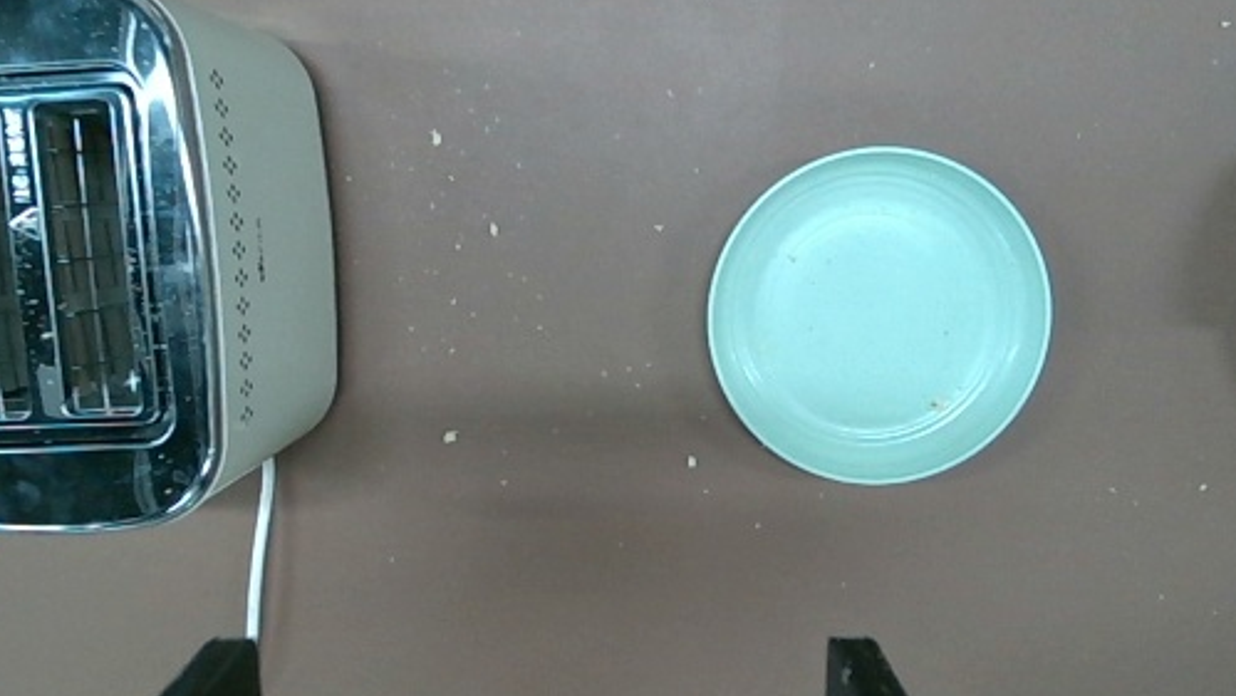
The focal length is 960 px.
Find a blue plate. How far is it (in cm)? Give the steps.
Pixel: (883, 286)
Edge pixels: (725, 392), (1033, 238)
Span in pixels = √((1033 − 725)² + (392 − 238)²) = 344 px
Real span ≈ 19.9 cm
Distance from the camera = focal length × real span ÷ span in pixels = 960 × 19.9 ÷ 344 = 55.5 cm
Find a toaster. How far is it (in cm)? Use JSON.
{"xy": [90, 159], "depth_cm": 45.4}
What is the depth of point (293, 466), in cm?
61.2
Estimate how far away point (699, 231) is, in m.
0.58
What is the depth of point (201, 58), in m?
0.43
